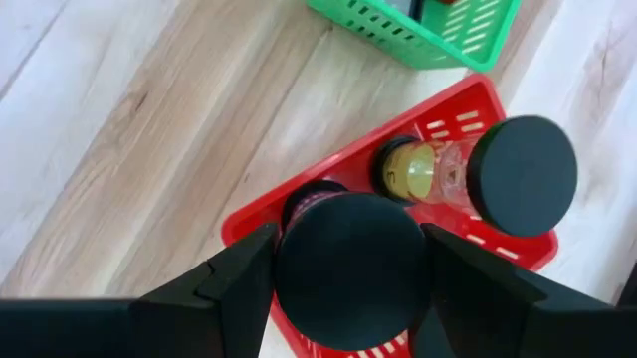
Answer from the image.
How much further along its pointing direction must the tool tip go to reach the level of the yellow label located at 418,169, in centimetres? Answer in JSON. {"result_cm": 5.9}
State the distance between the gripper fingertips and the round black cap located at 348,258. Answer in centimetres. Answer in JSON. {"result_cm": 2.0}
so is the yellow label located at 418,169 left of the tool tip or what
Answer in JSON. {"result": false}
